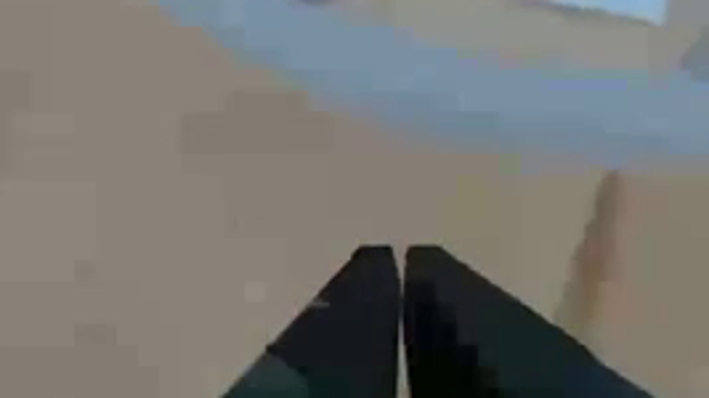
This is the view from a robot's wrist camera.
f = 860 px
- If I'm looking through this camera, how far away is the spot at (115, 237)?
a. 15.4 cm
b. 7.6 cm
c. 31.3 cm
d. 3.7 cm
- a
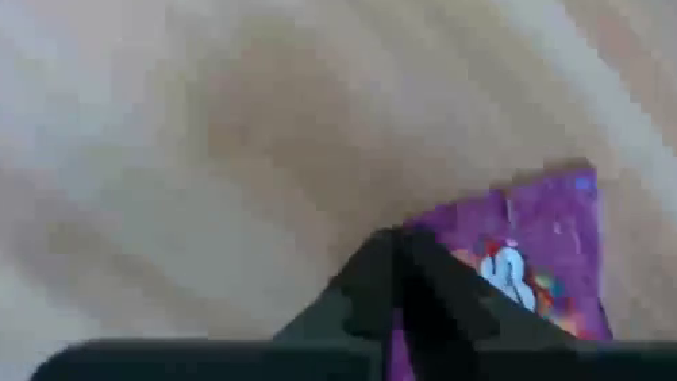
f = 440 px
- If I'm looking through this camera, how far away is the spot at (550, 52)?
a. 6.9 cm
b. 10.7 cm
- b
